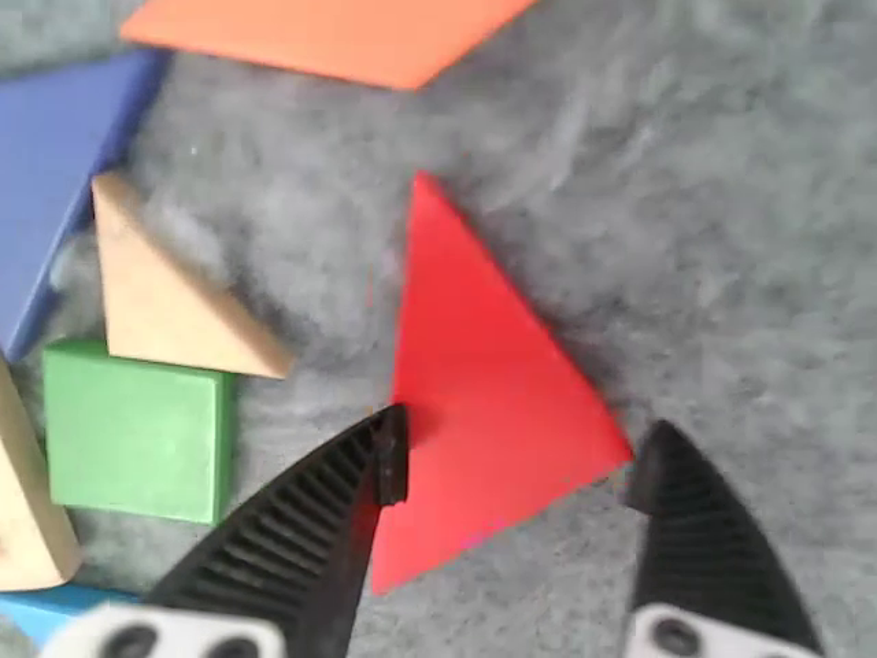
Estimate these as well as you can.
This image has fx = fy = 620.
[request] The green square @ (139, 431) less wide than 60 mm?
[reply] Yes
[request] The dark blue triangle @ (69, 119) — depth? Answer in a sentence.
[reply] The camera depth at the dark blue triangle @ (69, 119) is 106 mm.
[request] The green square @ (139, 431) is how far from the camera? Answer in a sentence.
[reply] The distance from the camera to the green square @ (139, 431) comes out to 126 mm.
